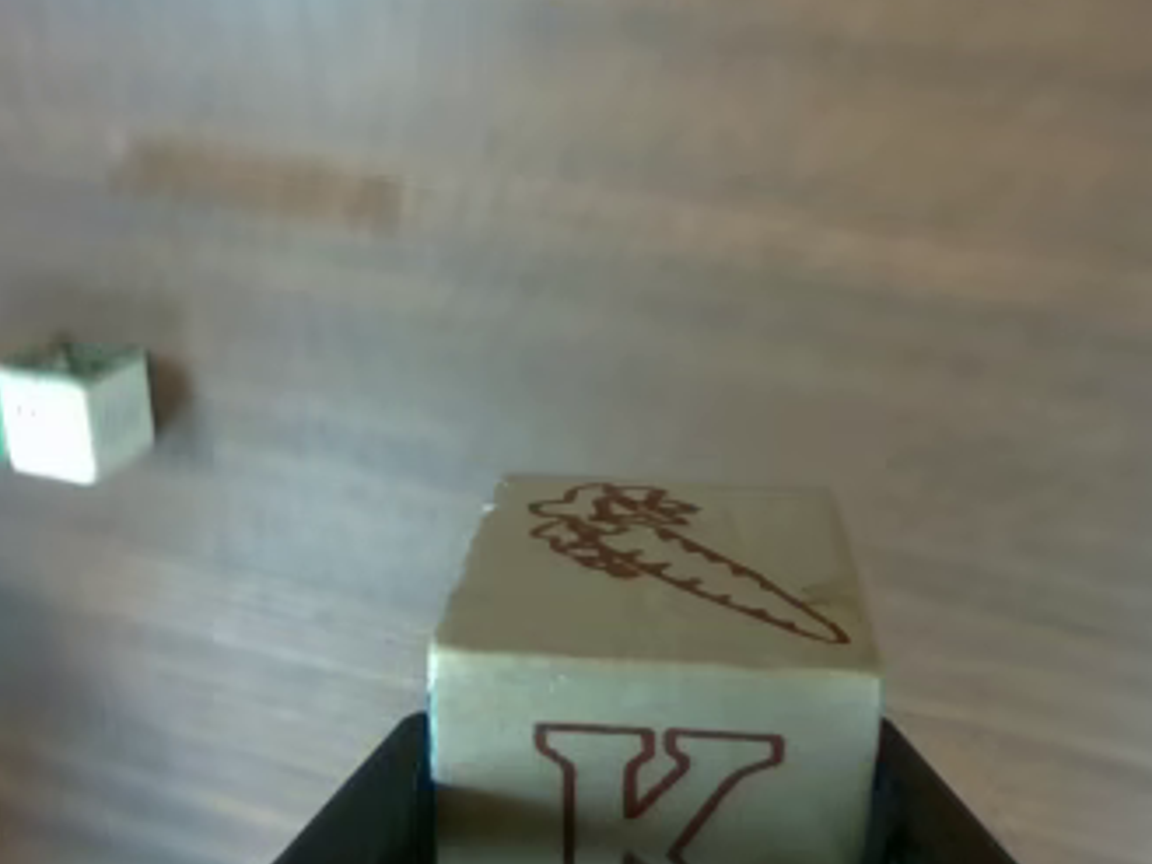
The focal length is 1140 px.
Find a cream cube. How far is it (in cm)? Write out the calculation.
Position in the image: (649, 655)
Edges: (432, 732), (877, 732)
Span in the image = 877 − 432 = 445 px
Physical span ≈ 3.2 cm
Depth = focal length × physical span ÷ span in the image = 1140 × 3.2 ÷ 445 = 8.2 cm
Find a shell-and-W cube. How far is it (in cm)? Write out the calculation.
Position in the image: (43, 411)
Edges: (27, 351), (39, 472)
Span in the image = √((39 − 27)² + (472 − 351)²) = 122 px
Physical span ≈ 3.6 cm
Depth = focal length × physical span ÷ span in the image = 1140 × 3.6 ÷ 122 = 33.6 cm
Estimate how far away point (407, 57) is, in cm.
29.1
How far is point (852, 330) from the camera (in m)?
0.285
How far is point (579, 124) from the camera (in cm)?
28.5
